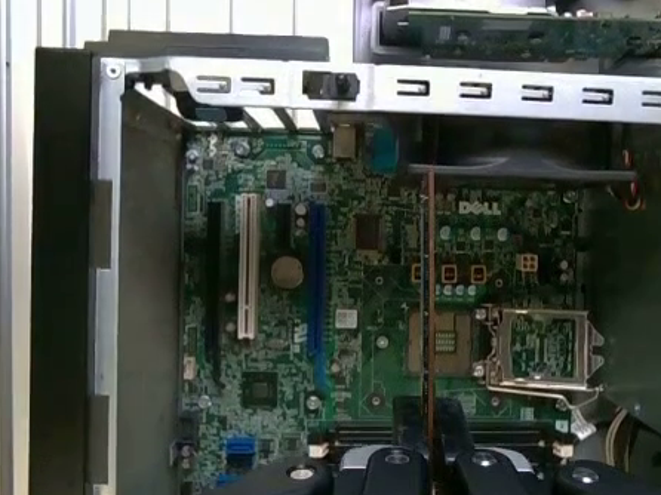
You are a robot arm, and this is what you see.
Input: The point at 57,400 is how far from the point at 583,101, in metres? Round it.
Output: I get 0.21 meters.
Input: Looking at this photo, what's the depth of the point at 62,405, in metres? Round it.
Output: That's 0.21 meters.
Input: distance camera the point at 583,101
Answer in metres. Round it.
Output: Close to 0.20 meters.
